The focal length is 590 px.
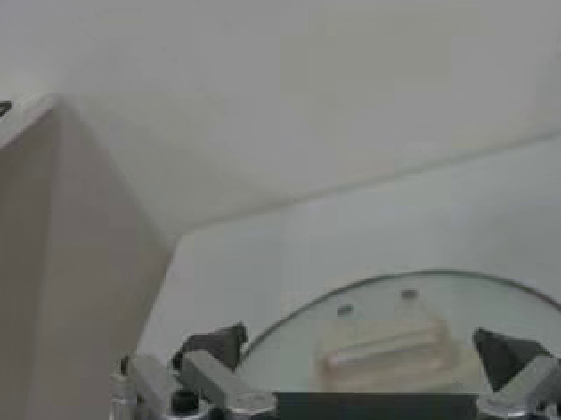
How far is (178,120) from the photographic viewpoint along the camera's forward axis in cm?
65.9

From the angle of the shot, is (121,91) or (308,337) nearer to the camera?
(308,337)

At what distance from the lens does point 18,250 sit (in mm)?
753

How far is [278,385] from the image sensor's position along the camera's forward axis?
0.44m

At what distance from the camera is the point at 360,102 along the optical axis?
0.64 meters

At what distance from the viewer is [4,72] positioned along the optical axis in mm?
646

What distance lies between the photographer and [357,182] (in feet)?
2.23

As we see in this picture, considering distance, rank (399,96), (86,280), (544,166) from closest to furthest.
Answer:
(544,166) < (399,96) < (86,280)

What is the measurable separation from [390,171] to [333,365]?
33.9cm

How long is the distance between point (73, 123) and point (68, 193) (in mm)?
89

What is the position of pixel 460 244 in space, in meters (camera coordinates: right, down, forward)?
(0.164, 0.031, 0.520)

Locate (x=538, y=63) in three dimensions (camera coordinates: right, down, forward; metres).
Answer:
(0.279, -0.158, 0.601)

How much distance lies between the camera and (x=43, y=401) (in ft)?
2.86

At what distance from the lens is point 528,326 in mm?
410

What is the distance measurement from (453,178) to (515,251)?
154 mm

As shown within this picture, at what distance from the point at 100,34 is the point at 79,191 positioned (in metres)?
0.19

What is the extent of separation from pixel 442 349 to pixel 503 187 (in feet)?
0.89

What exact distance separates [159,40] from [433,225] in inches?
13.37

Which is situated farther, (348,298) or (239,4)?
(239,4)

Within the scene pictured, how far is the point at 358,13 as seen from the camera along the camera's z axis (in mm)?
591

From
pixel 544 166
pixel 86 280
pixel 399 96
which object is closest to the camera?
pixel 544 166

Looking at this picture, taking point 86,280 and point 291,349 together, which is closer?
point 291,349

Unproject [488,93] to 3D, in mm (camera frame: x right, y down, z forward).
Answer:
(229, -128, 620)
